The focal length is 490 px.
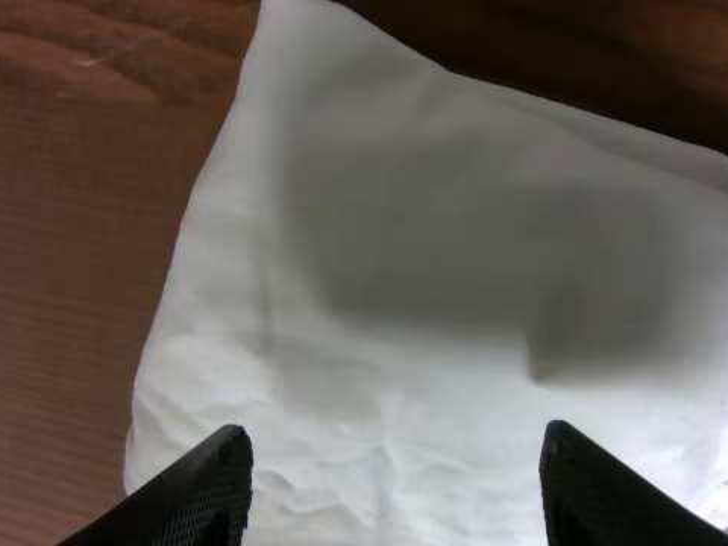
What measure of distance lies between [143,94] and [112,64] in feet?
0.04

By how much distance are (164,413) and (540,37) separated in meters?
0.16

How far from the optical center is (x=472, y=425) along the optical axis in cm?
14.0

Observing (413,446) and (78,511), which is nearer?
(413,446)

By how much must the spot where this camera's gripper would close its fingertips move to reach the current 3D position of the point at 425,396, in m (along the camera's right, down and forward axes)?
(0.015, 0.002, 0.045)

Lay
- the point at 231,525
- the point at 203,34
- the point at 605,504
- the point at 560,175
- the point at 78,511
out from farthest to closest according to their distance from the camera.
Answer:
the point at 78,511
the point at 203,34
the point at 560,175
the point at 231,525
the point at 605,504

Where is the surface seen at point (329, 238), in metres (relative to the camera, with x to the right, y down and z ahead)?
(-0.009, -0.009, 0.137)

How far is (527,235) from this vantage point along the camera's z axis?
129 mm

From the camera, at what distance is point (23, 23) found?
0.505 ft

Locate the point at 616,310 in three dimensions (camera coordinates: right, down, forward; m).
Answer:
(0.067, 0.010, 0.128)

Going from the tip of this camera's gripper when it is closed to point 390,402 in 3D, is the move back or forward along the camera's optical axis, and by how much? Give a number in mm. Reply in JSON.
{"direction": "forward", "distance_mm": 48}

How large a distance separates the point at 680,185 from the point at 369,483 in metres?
0.12

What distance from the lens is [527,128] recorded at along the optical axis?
12.7cm

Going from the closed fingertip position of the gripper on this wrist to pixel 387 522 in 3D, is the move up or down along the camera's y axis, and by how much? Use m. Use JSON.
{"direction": "down", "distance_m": 0.045}

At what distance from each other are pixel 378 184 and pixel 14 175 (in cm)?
12.5

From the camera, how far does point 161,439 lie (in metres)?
0.17

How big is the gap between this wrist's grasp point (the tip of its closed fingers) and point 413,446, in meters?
0.05

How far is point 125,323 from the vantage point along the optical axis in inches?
6.80

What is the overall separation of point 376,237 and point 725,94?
102 mm

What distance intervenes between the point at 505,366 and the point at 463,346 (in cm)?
1.3

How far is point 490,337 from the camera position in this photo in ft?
0.44

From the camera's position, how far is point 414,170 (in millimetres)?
130

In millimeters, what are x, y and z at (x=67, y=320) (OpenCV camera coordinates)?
(-104, 17, 176)

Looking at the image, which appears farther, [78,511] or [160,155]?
[78,511]

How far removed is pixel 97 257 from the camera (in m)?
0.17

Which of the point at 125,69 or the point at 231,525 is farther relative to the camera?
the point at 125,69

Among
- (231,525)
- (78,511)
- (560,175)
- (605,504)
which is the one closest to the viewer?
(605,504)
